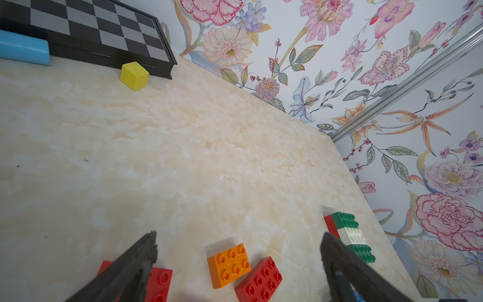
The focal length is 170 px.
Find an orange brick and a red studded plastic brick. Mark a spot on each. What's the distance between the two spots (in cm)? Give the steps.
Orange brick: pixel (229, 264), depth ≈ 20.9 cm
Red studded plastic brick: pixel (257, 288), depth ≈ 21.2 cm
Gap in the image plane ≈ 4.7 cm
Depth gap = 21.2 - 20.9 = 0.3 cm
Total distance = sqrt(gap in the image plane^2 + depth gap^2) = sqrt(4.7^2 + 0.3^2) = 4.7 cm
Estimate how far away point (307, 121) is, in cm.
75.5
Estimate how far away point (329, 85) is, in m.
0.627
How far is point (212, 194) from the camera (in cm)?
27.3
